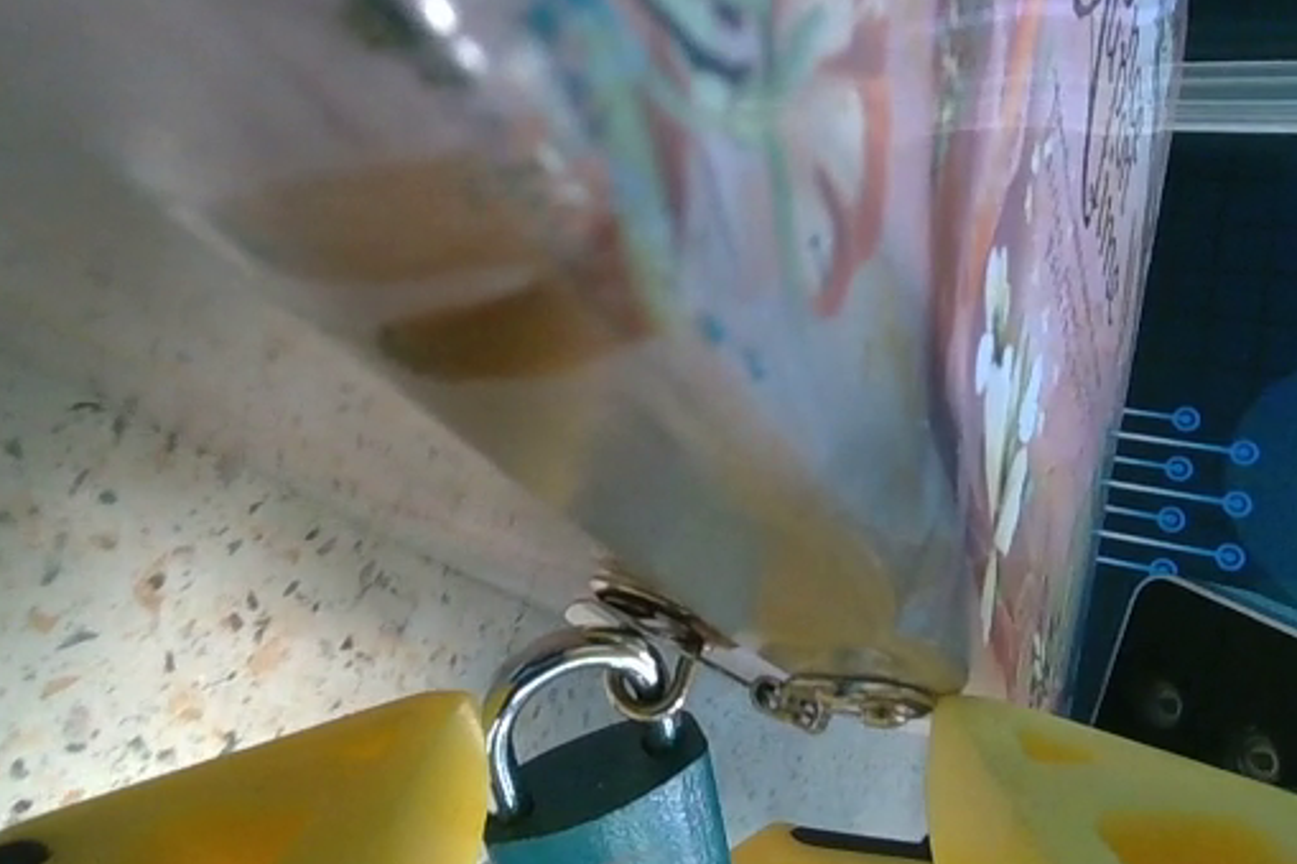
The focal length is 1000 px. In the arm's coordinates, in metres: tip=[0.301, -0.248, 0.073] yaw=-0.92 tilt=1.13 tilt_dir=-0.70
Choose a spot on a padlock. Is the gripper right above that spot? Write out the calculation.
Padlock: at (607, 847)
Where the gripper would land: (239, 602)
Error right in the picture ≈ 0.000 m
Error up in the picture ≈ -0.015 m
Picture right, in the arm's axes = (cos(yaw), sin(yaw)) = (cos(-0.92), sin(-0.92)) = (0.606, -0.796)
Picture up, in the arm's axes = (-sin(yaw), cos(yaw)) = (0.796, 0.606)
Move = error right * picture right + error up * picture up = 0.000 * (0.606, -0.796) + (-0.015) * (0.796, 0.606) = (-0.012, -0.009) m
Target = tip + move = (0.301, -0.248) + (-0.012, -0.009) = (0.289, -0.257) m
Distance to move = sqrt((-0.012)^2 + (-0.009)^2) = 0.015 m
Lined up (within 0.02 m)? 0.015 < 0.02, so yes
